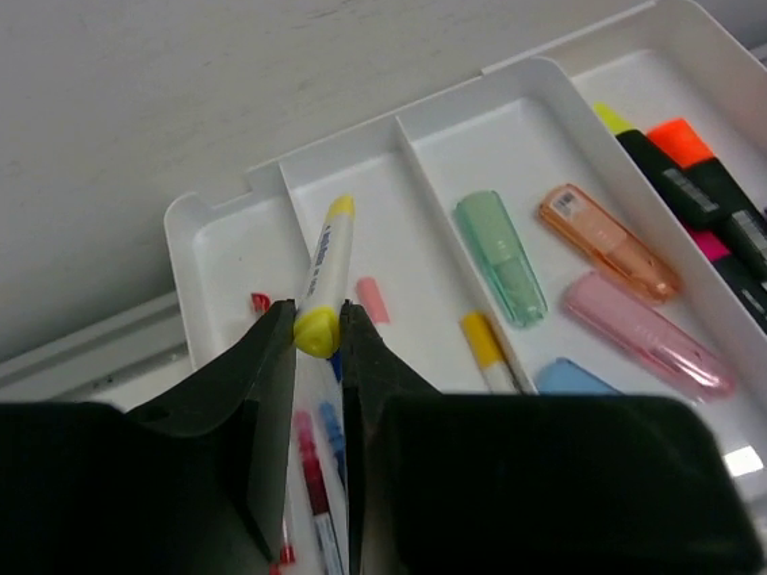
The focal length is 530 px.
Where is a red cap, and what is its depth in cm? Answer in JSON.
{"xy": [675, 135], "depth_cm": 30.9}
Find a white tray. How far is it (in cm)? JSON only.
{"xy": [516, 131], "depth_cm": 34.6}
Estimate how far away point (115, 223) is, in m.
0.333
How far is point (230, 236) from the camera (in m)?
0.358
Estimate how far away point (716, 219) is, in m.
0.275
